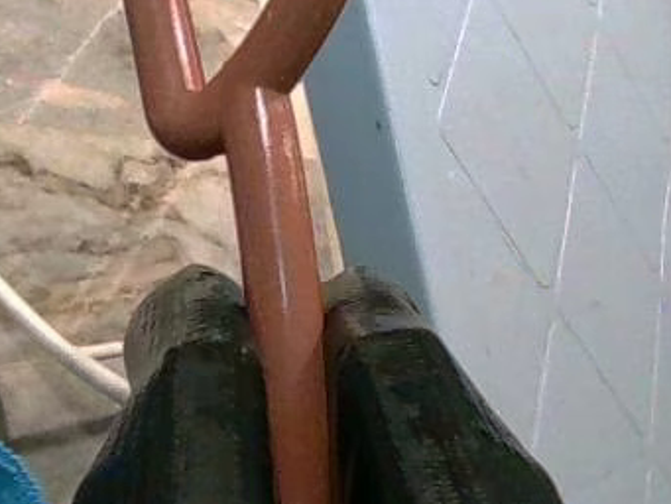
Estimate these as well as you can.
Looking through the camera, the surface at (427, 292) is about 331 millimeters away.
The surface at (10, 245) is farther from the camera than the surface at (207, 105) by 864 millimeters.
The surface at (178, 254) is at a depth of 1159 millimeters.
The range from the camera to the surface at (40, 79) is 1036 millimeters.
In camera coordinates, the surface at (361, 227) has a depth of 346 millimeters.
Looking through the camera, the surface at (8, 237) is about 956 millimeters away.
